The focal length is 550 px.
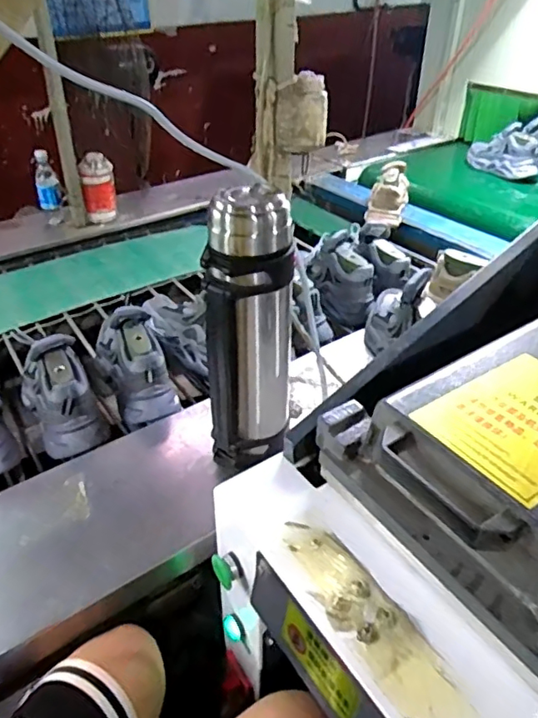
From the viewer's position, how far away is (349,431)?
0.61 meters

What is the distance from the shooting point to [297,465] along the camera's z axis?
25.81 inches

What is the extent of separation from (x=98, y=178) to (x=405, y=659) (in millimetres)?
1409

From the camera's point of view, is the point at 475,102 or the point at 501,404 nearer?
the point at 501,404

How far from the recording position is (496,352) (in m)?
0.60

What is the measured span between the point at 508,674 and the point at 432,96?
221.3 cm

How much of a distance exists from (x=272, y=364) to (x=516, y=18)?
6.003 ft

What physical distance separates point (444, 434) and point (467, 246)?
45.76 inches

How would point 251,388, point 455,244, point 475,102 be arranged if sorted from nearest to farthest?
point 251,388, point 455,244, point 475,102

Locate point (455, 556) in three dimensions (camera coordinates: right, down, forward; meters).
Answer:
(0.168, 0.177, 0.514)

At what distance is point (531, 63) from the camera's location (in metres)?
1.92

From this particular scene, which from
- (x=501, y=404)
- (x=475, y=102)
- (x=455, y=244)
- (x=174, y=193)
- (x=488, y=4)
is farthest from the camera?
(x=475, y=102)

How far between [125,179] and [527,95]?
1.50 m

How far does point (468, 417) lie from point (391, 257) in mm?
758

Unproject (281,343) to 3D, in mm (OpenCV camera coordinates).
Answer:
(16, -22, 765)

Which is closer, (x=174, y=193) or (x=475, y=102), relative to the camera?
(x=174, y=193)

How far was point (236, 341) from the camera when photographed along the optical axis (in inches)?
28.79

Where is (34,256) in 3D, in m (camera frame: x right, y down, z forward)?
(-0.655, -0.287, 1.490)

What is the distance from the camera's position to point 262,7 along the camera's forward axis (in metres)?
0.60

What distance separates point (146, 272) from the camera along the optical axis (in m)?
1.48

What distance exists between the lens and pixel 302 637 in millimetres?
545

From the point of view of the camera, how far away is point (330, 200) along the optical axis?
1937 mm
